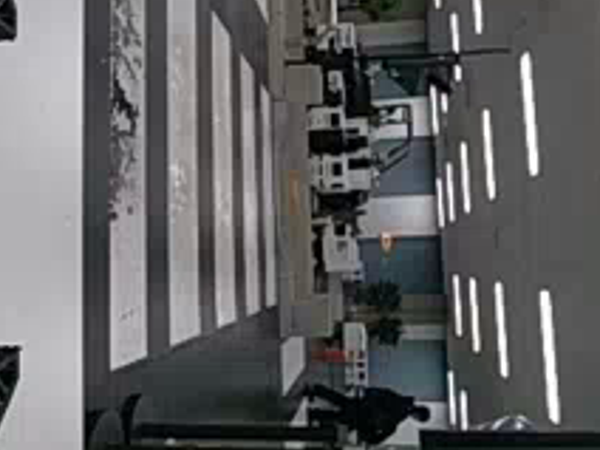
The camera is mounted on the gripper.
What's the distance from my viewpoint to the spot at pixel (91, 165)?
About 2.36 metres
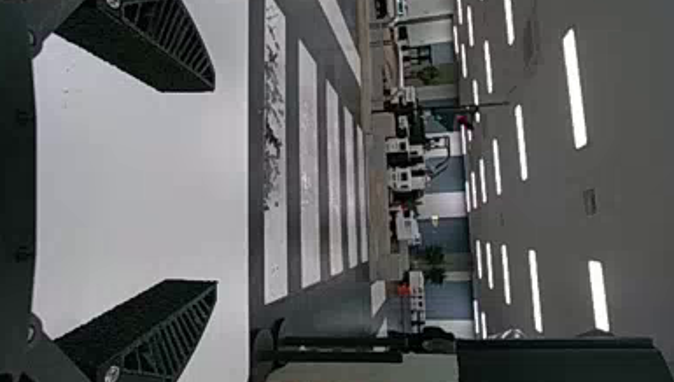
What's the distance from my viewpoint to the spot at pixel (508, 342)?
About 1.47 metres
